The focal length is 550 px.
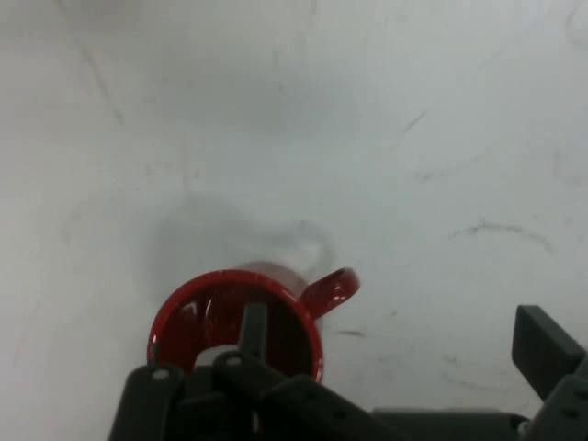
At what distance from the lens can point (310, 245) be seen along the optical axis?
388 mm

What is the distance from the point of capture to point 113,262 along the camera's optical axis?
0.402m

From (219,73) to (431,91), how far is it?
145 mm

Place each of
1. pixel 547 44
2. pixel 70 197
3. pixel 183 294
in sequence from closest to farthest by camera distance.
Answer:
1. pixel 183 294
2. pixel 547 44
3. pixel 70 197

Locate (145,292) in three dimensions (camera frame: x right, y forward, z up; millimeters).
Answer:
(-107, 401, -52)

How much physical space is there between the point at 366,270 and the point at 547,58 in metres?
0.182

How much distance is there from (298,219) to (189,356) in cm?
11.6

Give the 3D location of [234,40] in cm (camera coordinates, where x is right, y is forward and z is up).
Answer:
(-4.1, 38.4, 12.3)

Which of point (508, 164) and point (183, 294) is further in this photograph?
point (508, 164)

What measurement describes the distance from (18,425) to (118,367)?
3.53 inches

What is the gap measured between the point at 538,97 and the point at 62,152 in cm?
32.8

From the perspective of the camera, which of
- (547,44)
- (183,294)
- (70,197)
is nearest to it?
(183,294)

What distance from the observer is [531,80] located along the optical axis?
0.366 meters

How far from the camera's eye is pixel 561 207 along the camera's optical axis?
368 mm

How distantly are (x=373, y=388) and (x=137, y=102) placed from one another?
10.21 inches

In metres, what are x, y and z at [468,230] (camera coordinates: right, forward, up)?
(0.117, 0.375, -0.007)

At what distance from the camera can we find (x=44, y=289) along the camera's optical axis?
0.408 meters

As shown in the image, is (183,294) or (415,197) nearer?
(183,294)

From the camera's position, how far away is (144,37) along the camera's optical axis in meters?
0.389

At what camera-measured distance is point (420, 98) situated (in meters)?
0.374

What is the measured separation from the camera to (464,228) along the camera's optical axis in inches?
14.79

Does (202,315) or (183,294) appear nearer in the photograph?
(183,294)

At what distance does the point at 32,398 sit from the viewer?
413 millimetres
